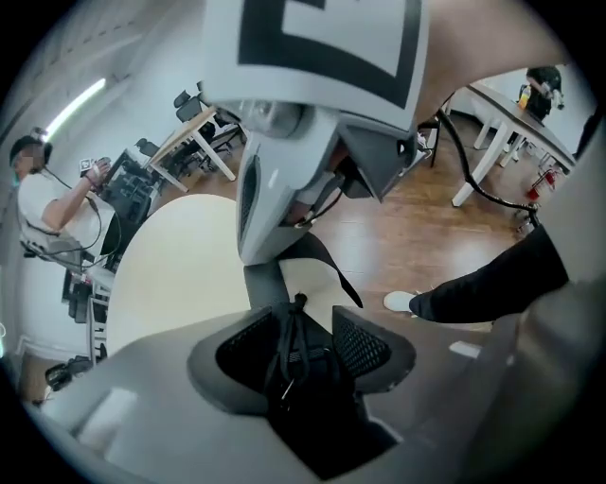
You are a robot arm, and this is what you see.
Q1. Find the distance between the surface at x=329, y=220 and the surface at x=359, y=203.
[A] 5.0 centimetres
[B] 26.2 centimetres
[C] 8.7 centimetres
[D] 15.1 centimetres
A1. B

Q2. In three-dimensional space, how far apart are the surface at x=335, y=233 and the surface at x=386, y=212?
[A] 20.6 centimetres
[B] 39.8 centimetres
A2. B

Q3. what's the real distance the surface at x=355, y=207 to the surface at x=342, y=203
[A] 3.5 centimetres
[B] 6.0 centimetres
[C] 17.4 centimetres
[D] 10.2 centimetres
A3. D

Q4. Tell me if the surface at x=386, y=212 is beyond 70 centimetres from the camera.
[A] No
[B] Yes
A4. B

